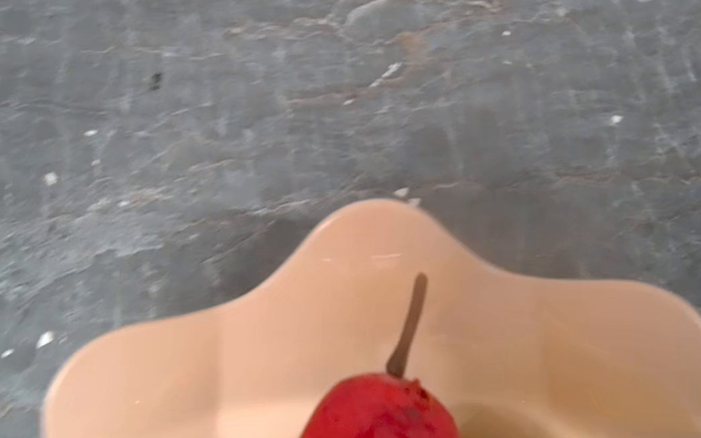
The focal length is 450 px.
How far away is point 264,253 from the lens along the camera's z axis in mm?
207

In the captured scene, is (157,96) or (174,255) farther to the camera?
(157,96)

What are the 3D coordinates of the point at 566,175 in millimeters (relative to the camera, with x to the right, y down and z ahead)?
(103, -18, 213)

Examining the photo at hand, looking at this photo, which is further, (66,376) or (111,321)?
(111,321)

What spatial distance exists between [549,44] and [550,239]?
0.310ft

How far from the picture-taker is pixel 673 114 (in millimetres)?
219

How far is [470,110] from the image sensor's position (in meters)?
0.223

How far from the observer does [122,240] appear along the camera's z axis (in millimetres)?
211

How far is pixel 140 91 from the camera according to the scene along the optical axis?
23.1 cm

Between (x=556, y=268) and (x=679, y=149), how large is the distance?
0.085m

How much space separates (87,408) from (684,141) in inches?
10.57

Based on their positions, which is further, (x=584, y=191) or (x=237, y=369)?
(x=584, y=191)

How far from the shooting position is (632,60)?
0.747 feet

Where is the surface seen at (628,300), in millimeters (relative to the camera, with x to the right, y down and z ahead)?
(85, 24, 131)

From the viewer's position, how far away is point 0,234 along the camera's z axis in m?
0.214

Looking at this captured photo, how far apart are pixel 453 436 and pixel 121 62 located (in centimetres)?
23.4

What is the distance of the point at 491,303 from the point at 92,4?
0.235 m

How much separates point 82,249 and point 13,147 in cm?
5.9

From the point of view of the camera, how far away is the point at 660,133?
217 millimetres

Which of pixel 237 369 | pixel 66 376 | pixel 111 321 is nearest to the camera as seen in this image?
pixel 66 376

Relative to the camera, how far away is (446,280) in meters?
0.148

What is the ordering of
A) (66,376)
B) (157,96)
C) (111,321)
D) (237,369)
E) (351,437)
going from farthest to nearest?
(157,96) > (111,321) > (237,369) > (66,376) > (351,437)

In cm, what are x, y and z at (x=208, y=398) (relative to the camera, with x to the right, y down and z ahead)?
(-4.8, 5.8, 15.0)
